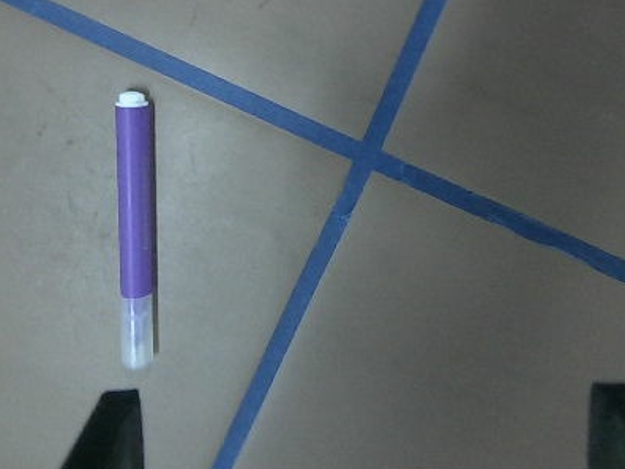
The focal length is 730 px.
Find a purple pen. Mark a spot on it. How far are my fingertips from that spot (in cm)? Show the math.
Where the fingertips would meet: pixel (360, 402), depth ≈ 16.0 cm
Purple pen: pixel (133, 109), depth ≈ 33.9 cm
Forward = object depth - fingertip depth = 33.9 - 16.0 = 17.9 cm
Right of the fingertips ≈ -9.1 cm
Down from the fingertips ≈ -7.2 cm
Straight-line distance = √(forward² + right² + down²) = √(17.9² + (-9.1)² + (-7.2)²) = 21.3 cm
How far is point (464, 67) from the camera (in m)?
0.342
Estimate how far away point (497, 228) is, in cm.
35.3
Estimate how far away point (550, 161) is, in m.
0.347
